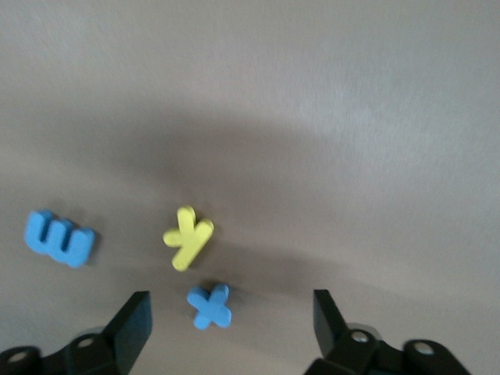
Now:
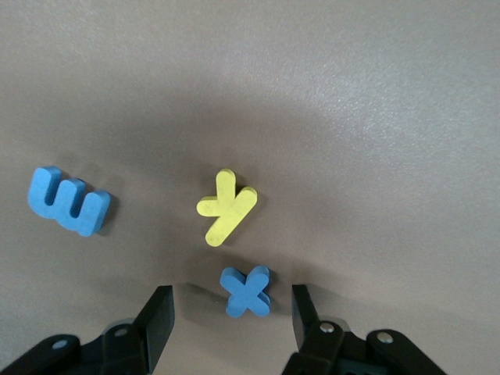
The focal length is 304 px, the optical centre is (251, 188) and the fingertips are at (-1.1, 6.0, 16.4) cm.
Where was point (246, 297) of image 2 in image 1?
[209, 312]
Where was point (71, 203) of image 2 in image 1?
[61, 240]
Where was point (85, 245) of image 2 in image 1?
[75, 275]
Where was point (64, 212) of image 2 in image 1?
[55, 247]
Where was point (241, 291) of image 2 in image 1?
[206, 307]
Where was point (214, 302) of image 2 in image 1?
[184, 315]
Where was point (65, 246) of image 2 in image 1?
[58, 276]
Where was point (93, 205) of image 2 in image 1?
[80, 241]
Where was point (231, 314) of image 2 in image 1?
[198, 326]
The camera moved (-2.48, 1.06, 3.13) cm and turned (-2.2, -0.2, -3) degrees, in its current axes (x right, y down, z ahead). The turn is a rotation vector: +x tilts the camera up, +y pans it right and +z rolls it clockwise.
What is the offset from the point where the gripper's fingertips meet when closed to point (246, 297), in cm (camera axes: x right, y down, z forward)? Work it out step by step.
Match in image 1: (209, 312)
Lens distortion: small
Without the rotation = (209, 312) rotated by (2.2, 0.2, 3) degrees = (205, 296)
Disparity in x = 205 - 246 = -41 px
Pixels from centre = 205 - 251 = -46 px
Depth = (focal length · move right - pixels from centre · move ahead) / disparity = (304 · (-2.48) - (-46) · 3.13) / (-41) = (-753.92 - (-143.98)) / (-41) = -609.94 / (-41) = 14.9 cm
Right of the camera = (x - centre x) · depth / focal length = (246 - 251) · 14.9 / 304 = -0.2 cm
Down from the camera = (y - centre y) · depth / focal length = (297 - 188) · 14.9 / 304 = 5.3 cm
Offset = (right, down, depth) - fingertips = (-0.2, 5.3, 14.9) - (-1.1, 6.0, 16.4) = (0.9, -0.7, -1.5) cm
Between the fingers? yes
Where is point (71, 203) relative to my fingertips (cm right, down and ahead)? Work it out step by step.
Match in image 1: (61, 240)
Lens distortion: small
Without the rotation = (61, 240) rotated by (2.2, 0.2, 3) degrees = (61, 218)
Disparity in y = 218 - 203 = 15 px
Pixels from centre = 218 - 188 = 30 px
Depth = (focal length · move down - pixels from centre · move ahead) / disparity = (304 · 1.06 - 30 · 3.13) / 15 = (322.24 - 93.9) / 15 = 228.34 / 15 = 15.2 cm
Right of the camera = (x - centre x) · depth / focal length = (71 - 251) · 15.2 / 304 = -9.0 cm
Down from the camera = (y - centre y) · depth / focal length = (203 - 188) · 15.2 / 304 = 0.8 cm
Offset = (right, down, depth) - fingertips = (-9.0, 0.8, 15.2) - (-1.1, 6.0, 16.4) = (-7.9, -5.2, -1.2) cm
Between the fingers? no
